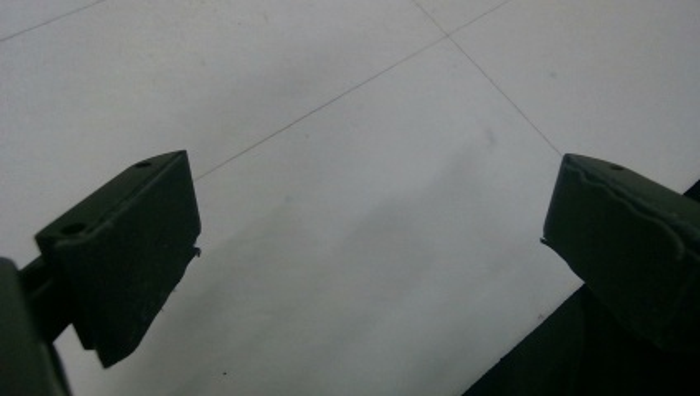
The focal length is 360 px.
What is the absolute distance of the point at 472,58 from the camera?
0.16 metres

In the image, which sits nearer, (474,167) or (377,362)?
(377,362)

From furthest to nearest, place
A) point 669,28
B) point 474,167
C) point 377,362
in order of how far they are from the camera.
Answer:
point 669,28 > point 474,167 > point 377,362

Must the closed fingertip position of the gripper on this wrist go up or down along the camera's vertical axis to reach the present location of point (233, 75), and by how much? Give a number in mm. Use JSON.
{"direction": "up", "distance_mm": 45}

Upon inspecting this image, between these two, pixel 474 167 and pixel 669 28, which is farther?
pixel 669 28

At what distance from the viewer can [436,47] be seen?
0.16 metres

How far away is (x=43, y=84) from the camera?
0.14 metres

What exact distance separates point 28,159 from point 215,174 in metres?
0.06

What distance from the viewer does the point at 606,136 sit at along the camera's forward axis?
5.79 inches

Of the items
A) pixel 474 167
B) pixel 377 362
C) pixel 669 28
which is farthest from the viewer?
pixel 669 28

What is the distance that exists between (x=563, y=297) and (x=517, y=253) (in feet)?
0.07

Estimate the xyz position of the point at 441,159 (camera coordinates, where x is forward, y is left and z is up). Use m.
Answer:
(0.137, -0.035, 0.015)

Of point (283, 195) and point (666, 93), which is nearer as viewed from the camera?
point (283, 195)

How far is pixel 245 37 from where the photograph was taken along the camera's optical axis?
150mm

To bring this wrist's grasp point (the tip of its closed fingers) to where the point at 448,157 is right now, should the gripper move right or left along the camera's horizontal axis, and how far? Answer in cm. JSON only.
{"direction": "right", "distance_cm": 3.3}

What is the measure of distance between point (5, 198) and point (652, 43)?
0.896ft

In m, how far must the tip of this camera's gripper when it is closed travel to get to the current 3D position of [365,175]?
0.02

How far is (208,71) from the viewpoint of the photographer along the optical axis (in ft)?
0.47

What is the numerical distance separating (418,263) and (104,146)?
0.392ft

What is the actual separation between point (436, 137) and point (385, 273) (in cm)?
5.7

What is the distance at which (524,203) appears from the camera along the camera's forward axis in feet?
0.44

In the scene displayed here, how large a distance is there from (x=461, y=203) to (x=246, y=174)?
7.8 cm

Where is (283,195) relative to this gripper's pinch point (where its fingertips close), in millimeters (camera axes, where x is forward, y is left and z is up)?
(19, 28, -4)

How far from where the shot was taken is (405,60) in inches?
6.01

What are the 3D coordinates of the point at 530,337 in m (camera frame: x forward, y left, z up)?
(0.121, -0.061, -0.047)

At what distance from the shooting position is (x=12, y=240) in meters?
0.12

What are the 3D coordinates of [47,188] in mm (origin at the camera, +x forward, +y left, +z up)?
(121, 103, 3)
